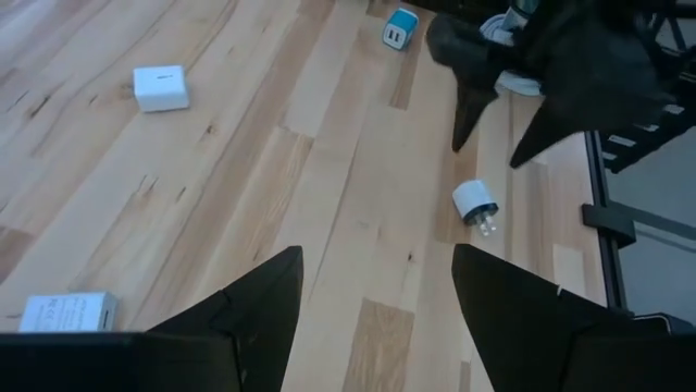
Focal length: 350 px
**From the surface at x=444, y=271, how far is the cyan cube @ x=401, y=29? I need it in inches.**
~12.2 inches

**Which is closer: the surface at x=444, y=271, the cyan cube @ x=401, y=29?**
the surface at x=444, y=271

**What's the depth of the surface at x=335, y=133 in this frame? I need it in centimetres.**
~38.2 centimetres

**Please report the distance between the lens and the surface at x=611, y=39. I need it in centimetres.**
~20.8 centimetres

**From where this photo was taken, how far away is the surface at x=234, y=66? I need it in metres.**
~0.403 metres

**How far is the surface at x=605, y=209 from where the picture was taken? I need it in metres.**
~0.385 metres

